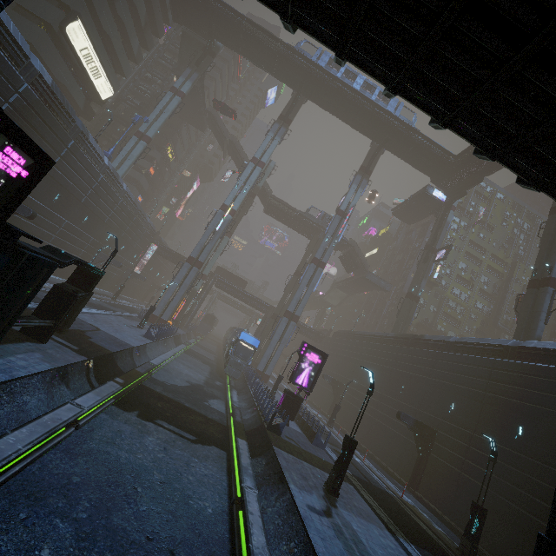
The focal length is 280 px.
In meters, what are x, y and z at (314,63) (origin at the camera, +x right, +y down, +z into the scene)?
(5.26, -30.50, 39.59)

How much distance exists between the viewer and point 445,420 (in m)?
23.7

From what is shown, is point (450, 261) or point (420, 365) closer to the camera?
point (420, 365)

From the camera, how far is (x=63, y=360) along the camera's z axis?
37.0 ft

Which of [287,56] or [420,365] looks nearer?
[420,365]

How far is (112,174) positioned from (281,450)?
111 ft

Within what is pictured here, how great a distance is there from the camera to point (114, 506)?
7.24 meters

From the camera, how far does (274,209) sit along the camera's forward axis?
2189 inches

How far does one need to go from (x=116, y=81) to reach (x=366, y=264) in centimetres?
5150

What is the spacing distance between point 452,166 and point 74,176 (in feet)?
166

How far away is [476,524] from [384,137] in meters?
46.3

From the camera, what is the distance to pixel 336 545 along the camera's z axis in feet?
28.6

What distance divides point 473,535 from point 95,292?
4255 cm

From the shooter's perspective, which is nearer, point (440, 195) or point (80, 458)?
point (80, 458)

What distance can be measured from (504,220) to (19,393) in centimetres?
8370

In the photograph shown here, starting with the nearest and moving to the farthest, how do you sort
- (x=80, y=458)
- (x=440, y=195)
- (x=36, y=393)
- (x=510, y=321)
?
(x=80, y=458) → (x=36, y=393) → (x=440, y=195) → (x=510, y=321)

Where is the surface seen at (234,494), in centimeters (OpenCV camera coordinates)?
(-161, 793, 1017)

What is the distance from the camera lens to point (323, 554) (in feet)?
25.9

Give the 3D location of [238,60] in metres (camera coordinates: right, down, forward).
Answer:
(-9.72, -53.52, 68.38)

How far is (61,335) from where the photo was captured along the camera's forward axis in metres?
14.0

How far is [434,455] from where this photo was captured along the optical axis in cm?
2245

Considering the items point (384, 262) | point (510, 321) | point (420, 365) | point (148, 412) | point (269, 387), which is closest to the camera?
point (148, 412)

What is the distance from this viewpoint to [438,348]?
29.0m
